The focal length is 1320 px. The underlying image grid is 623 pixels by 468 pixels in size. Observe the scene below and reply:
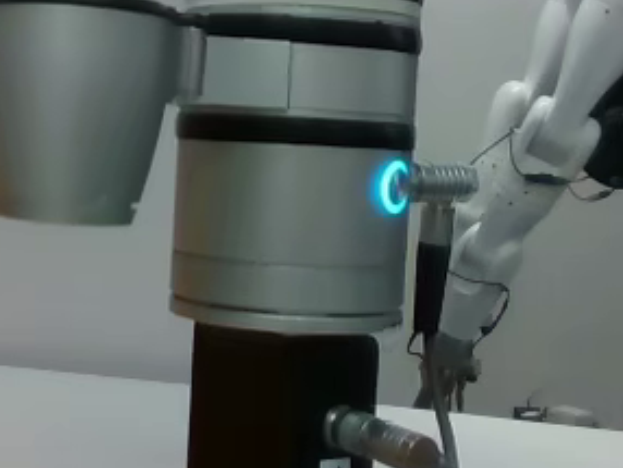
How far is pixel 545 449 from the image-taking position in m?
0.737

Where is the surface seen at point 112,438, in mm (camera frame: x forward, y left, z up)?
(693, 104, -108)

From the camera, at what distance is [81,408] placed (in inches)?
29.00

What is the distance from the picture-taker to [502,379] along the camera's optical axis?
8.617ft

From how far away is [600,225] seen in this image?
8.378ft

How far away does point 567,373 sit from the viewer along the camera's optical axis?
2607 mm

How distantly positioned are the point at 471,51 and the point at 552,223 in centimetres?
35.9

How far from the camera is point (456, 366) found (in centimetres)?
207.3

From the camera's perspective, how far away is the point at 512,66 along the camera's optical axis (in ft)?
8.164

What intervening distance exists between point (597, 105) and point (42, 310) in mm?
1297

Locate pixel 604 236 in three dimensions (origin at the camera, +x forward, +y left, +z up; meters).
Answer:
(2.556, -0.538, -0.002)

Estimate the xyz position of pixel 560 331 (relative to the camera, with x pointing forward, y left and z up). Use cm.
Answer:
(259.6, -46.5, -18.4)

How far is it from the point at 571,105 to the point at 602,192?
23.84 inches

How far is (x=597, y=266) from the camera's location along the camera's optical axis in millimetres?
2567

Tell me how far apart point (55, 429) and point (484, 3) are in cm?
190.6

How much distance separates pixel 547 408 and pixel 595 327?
0.179 meters

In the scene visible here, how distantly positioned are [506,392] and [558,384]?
0.320ft

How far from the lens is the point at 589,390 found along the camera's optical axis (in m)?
2.608
